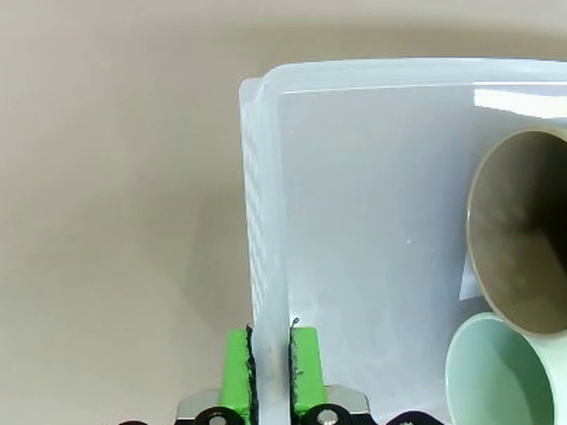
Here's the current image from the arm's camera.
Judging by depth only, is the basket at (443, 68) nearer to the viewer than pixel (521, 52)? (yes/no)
Yes
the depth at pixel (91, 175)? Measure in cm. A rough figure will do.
25 cm
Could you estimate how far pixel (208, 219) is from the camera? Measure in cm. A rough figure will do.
26 cm
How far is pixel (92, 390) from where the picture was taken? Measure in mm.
298 mm
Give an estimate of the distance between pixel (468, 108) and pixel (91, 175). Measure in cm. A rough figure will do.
19 cm
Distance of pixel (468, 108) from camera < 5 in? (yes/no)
No
